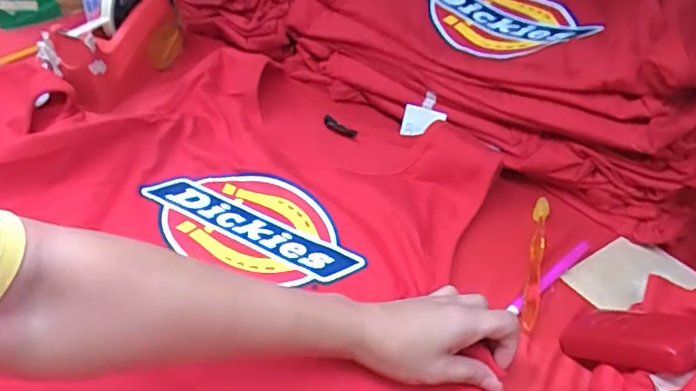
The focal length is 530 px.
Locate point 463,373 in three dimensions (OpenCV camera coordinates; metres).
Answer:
(0.086, 0.133, 0.395)

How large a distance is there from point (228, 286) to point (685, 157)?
1.404ft

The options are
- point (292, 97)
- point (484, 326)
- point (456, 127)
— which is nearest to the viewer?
point (484, 326)

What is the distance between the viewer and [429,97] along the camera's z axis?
637 millimetres

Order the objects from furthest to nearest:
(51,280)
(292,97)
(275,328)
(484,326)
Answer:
(292,97) > (484,326) > (275,328) > (51,280)

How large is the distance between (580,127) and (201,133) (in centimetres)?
41.7

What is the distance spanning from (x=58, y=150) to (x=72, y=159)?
0.58 inches

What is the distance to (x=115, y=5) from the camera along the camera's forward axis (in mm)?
651

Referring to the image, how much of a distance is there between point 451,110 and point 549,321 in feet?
0.893

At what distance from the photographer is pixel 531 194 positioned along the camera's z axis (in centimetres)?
57.9

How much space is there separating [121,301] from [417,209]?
32.5cm

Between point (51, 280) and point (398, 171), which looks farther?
point (398, 171)

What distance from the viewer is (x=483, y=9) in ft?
2.226

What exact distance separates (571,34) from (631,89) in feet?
0.471

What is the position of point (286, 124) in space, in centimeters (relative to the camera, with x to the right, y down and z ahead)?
(-7.8, -9.1, 67.8)

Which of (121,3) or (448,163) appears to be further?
(121,3)

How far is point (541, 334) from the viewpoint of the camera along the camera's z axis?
1.473ft

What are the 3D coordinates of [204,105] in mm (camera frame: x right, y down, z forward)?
(-175, -109, 645)

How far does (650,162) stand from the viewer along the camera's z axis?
518 millimetres

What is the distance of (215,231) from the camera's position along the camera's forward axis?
20.18 inches

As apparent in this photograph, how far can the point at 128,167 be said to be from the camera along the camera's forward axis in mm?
538

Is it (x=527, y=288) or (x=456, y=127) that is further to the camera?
(x=456, y=127)

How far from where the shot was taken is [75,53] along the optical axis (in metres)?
0.604
